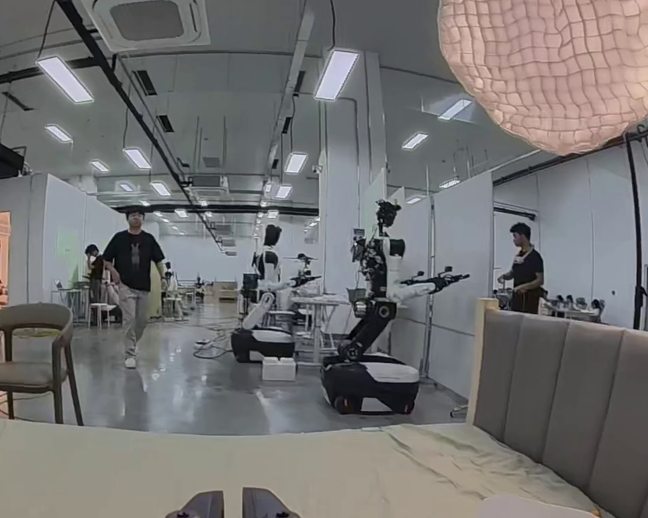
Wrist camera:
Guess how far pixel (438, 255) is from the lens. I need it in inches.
From where the picture was taken, pixel (438, 255) is about 137.3 in away.
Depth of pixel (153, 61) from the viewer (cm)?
The distance between the lens and pixel (153, 61) is 609.6 cm.
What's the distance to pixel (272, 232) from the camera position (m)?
Relative to the camera, pixel (272, 232) sits at a depth of 4.380 m.
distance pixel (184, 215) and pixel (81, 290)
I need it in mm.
Taking depth into account, pixel (184, 215) and pixel (81, 290) are 2680 mm apart.
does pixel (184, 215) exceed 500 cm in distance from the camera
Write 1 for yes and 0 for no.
1
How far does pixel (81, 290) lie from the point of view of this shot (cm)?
In this image, the depth of pixel (81, 290) is roughly 610.6 cm.
